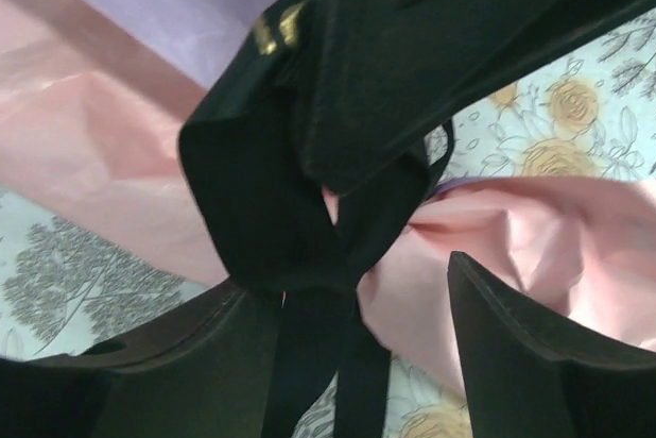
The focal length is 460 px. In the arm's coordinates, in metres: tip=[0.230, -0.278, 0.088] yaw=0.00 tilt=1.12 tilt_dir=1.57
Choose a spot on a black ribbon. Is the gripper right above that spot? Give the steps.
Black ribbon: at (290, 253)
Going straight down, the gripper lands at: (369, 268)
Gap right in the picture: about -0.016 m
Gap up in the picture: about -0.006 m (measured parallel to the ground, though from here the point appears above the landing spot)
Picture right, in the arm's axes = (cos(yaw), sin(yaw)) = (cos(0.00), sin(0.00)) = (1.000, 0.000)
Picture up, in the arm's axes = (-sin(yaw), cos(yaw)) = (0.000, 1.000)
Move = gap right * picture right + gap up * picture up = -0.016 * (1.000, 0.000) + (-0.006) * (0.000, 1.000) = (-0.016, -0.006) m
Target = tip + move = (0.230, -0.278) + (-0.016, -0.006) = (0.214, -0.284) m
Length of the move = sqrt((-0.016)^2 + (-0.006)^2) = 0.017 m
Lined up (within 0.02 m)? 0.017 < 0.02, so yes
